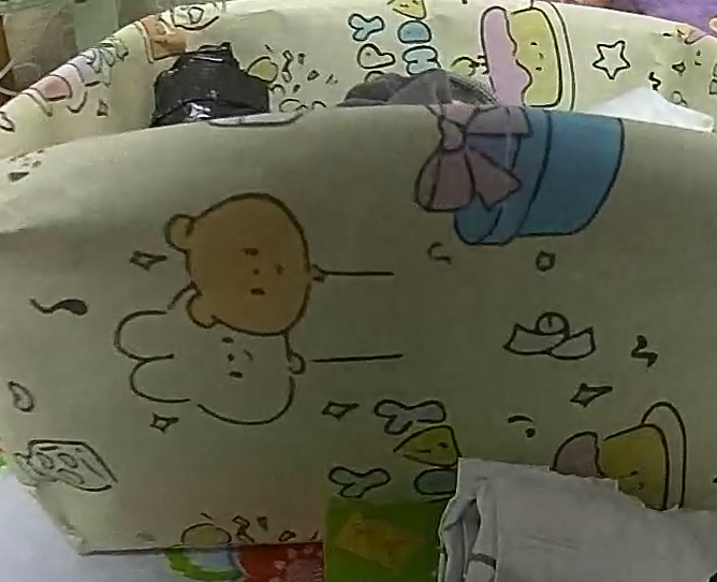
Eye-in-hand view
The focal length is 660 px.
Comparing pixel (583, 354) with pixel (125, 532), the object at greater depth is pixel (125, 532).
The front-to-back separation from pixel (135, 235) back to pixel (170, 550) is 5.5 cm.
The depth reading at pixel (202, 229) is 9.0 cm.
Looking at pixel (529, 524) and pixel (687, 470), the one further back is pixel (687, 470).
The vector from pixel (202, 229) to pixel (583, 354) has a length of 6.5 cm.
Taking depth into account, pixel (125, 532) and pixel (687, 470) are 12.5 cm apart.
